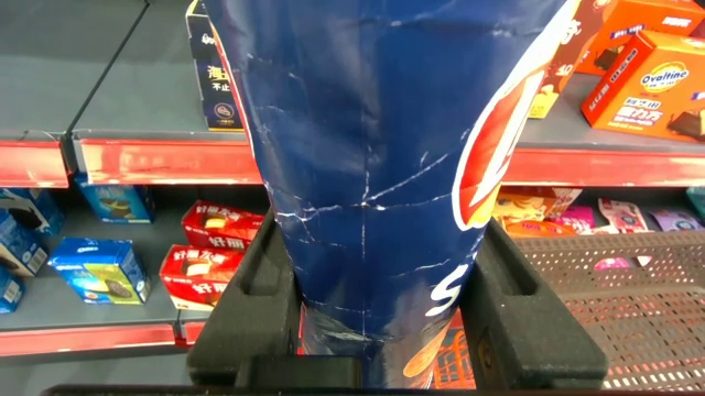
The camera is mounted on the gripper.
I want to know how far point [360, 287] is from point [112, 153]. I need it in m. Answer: 0.303
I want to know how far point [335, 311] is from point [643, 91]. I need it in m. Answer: 0.453
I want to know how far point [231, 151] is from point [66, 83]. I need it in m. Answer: 0.155
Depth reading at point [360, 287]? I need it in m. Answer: 0.080
